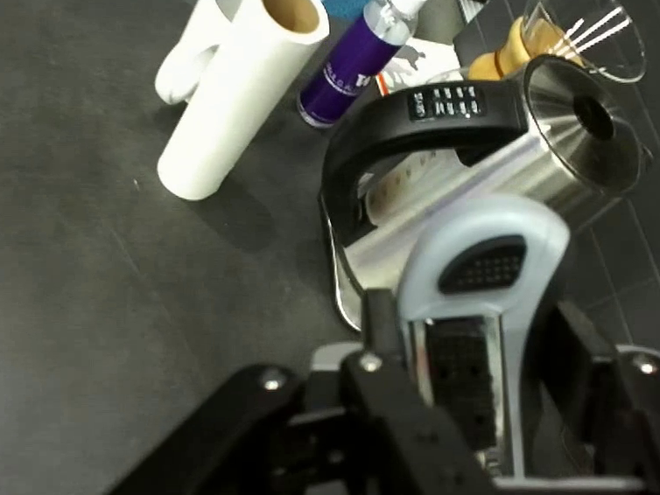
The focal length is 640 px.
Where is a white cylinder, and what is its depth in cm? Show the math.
Pixel: (278, 28)
Opposite edges: (206, 66), (270, 111)
Size in the image = sqrt((270 - 206)^2 + (111 - 66)^2) = 78 px
True size: about 5.0 cm
Distance from the camera = focal length * true size / size in the image = 640 * 5.0 / 78 = 41.0 cm
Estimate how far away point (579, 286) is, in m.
0.668
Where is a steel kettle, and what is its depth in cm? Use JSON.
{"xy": [527, 135], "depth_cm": 42.4}
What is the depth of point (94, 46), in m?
0.557
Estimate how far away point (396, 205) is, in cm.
50.7
